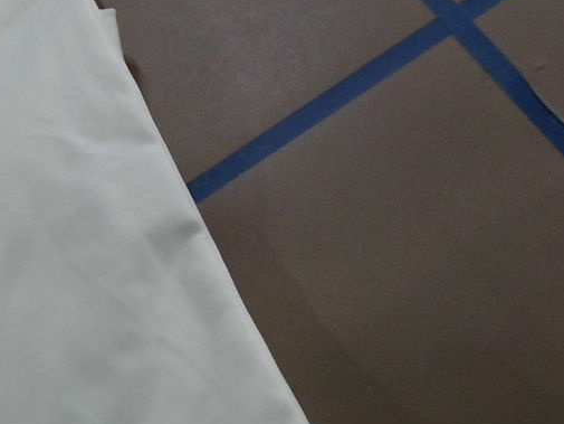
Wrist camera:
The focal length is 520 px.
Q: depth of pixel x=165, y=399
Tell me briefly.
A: 0.188 metres.
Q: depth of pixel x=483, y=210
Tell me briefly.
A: 0.198 metres.
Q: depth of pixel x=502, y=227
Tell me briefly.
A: 0.195 metres.
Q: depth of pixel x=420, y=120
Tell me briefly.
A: 0.211 metres.
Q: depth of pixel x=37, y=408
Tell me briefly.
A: 0.191 metres.
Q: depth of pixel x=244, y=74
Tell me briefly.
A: 0.226 metres.
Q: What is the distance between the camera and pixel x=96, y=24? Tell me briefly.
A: 0.226 metres from the camera.
